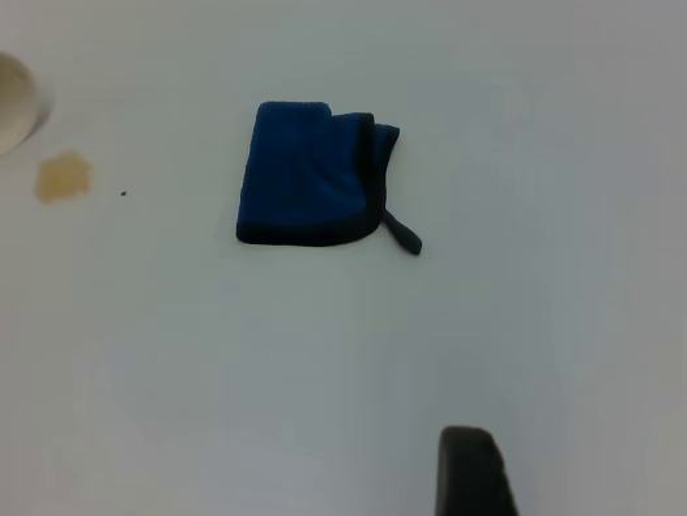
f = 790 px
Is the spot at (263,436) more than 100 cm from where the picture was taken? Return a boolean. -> false
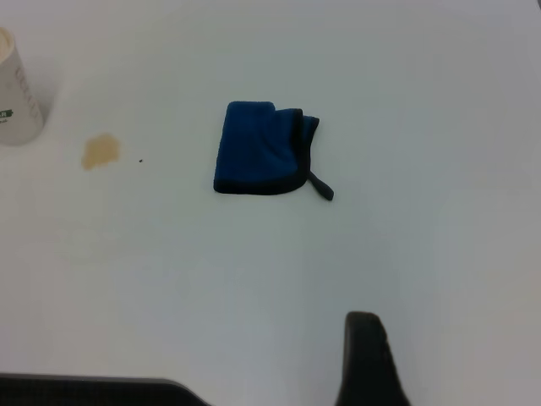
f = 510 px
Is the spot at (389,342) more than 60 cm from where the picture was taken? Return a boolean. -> false
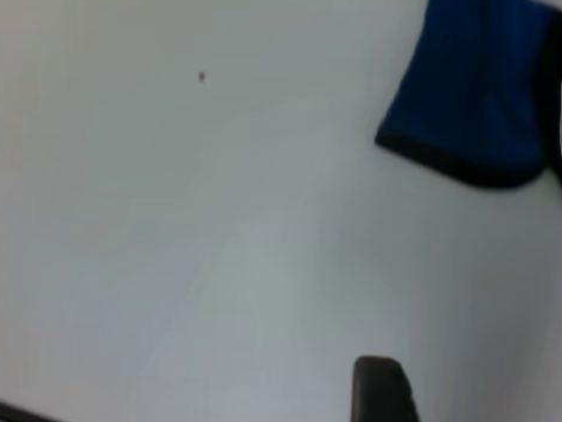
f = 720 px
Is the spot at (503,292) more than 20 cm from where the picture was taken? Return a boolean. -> true
